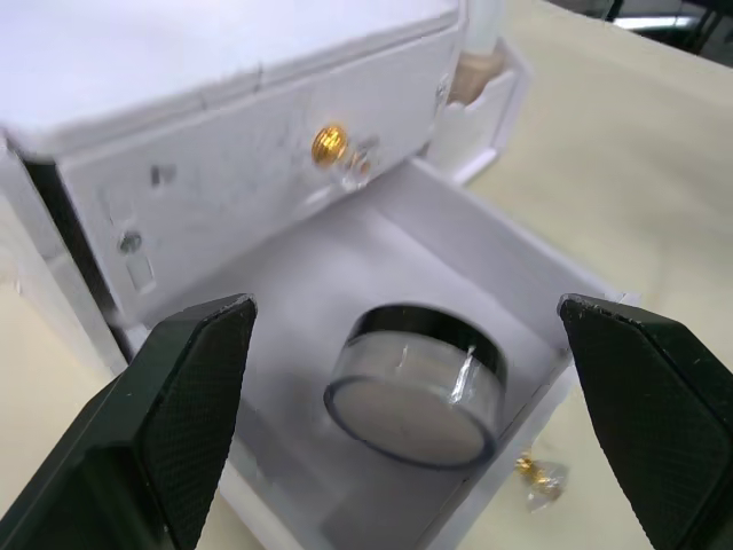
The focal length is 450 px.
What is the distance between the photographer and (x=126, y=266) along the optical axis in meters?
0.119

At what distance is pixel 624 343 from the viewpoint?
0.252ft

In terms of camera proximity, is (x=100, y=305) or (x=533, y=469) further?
(x=533, y=469)

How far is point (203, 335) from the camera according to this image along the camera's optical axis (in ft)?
0.240

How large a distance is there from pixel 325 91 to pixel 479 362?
97mm

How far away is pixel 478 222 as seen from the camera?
0.204 m

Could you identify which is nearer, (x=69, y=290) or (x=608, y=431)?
(x=608, y=431)

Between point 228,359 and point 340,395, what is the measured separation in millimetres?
66

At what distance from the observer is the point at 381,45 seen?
0.159 meters

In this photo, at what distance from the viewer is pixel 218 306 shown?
0.290 ft

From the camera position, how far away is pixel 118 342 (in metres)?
0.134

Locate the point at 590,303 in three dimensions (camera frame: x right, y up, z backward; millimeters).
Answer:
(46, -6, -93)

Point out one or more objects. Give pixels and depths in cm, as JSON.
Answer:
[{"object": "round black-rimmed compact jar", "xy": [419, 382], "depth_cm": 12.6}, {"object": "gold knob", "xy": [528, 468], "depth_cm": 17.5}]

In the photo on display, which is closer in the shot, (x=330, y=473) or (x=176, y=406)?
(x=176, y=406)

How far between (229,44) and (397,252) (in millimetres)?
129

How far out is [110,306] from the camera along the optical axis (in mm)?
123

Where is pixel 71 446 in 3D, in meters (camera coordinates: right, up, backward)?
(-0.036, -0.021, -0.055)

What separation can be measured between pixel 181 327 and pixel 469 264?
0.546 feet
